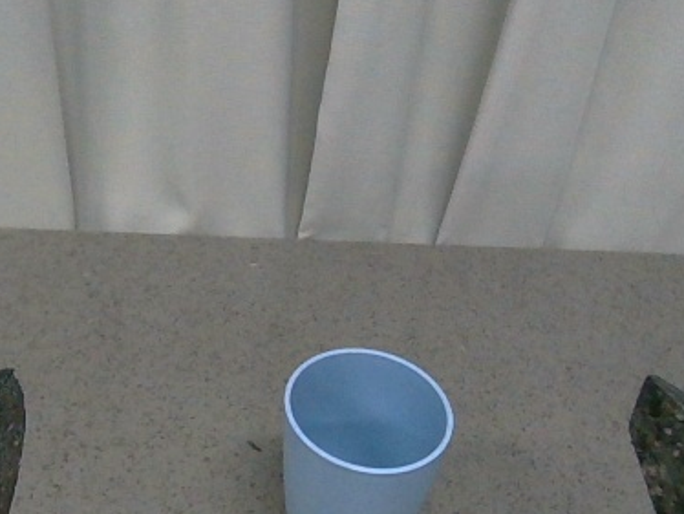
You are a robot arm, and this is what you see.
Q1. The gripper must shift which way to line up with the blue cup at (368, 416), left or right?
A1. Right.

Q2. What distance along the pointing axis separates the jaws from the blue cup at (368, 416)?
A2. Approximately 222 millimeters.

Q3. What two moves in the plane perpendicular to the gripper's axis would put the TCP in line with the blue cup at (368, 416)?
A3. Right: 51 millimeters, down: 202 millimeters.

